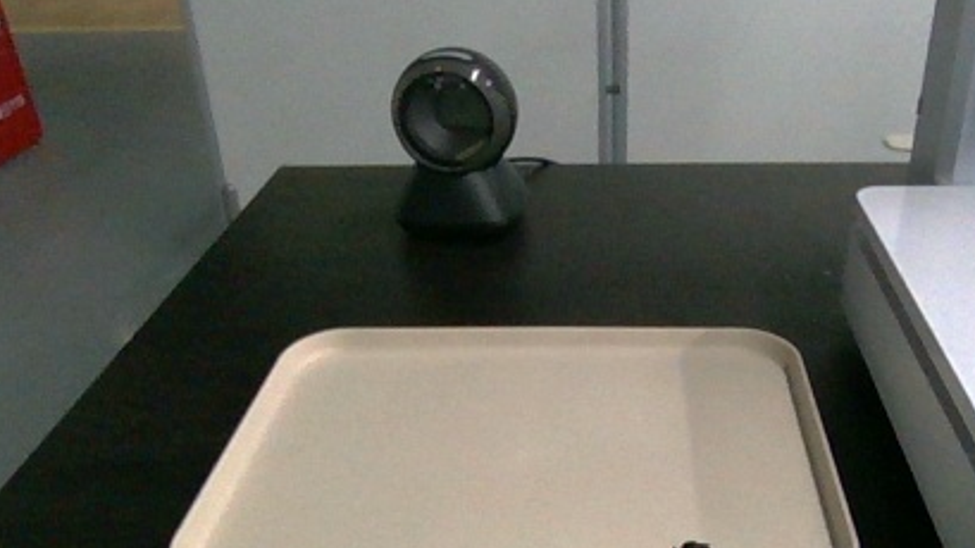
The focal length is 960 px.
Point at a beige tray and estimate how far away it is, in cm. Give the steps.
Pixel: (404, 468)
Edges: (215, 466), (833, 466)
Size in pixels = 833 - 215 = 618 px
True size: about 30.1 cm
Depth = focal length * true size / size in pixels = 960 * 30.1 / 618 = 46.8 cm
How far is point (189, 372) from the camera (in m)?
0.57
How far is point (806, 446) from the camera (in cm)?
48.9
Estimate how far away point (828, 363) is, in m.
0.56
